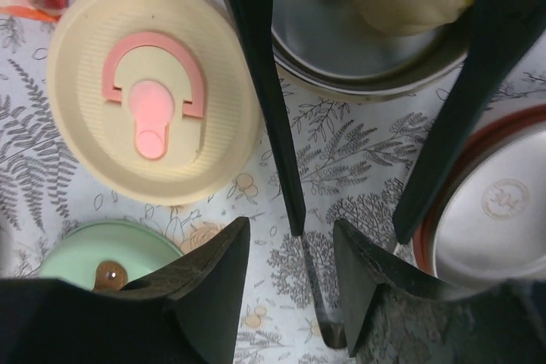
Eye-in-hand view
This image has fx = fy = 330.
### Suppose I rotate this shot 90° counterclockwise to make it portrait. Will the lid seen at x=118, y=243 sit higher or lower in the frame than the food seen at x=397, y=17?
lower

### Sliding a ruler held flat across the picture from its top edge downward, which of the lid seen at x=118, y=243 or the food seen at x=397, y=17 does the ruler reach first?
the food

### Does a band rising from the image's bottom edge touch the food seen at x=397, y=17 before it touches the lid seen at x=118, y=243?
no

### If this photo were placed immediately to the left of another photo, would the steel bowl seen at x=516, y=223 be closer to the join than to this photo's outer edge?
yes

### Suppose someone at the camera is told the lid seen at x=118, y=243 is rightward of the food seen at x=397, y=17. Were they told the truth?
no

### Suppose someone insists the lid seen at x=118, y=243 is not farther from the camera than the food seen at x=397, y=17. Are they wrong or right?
wrong

